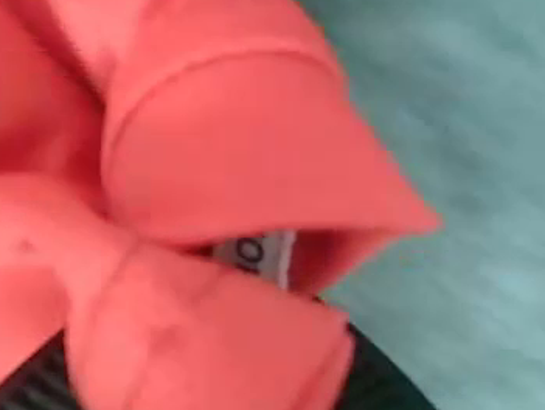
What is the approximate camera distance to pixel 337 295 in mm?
147

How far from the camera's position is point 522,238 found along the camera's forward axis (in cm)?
13.3

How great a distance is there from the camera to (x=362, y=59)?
11.5cm

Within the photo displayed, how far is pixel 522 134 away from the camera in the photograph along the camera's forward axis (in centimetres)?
12.0

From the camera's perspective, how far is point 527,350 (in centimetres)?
15.0

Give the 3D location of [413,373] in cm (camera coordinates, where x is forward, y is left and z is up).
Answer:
(15.7, -3.1, -3.7)

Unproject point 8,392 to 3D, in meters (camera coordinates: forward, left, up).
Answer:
(0.094, 0.035, -0.025)

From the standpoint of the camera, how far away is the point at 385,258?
139 mm

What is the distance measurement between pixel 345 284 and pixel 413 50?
2.08 inches

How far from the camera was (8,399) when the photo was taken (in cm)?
9.2

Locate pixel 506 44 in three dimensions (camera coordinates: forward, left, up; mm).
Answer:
(111, -37, 26)

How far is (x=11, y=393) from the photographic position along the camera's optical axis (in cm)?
9.3

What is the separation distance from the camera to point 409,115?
4.72 inches
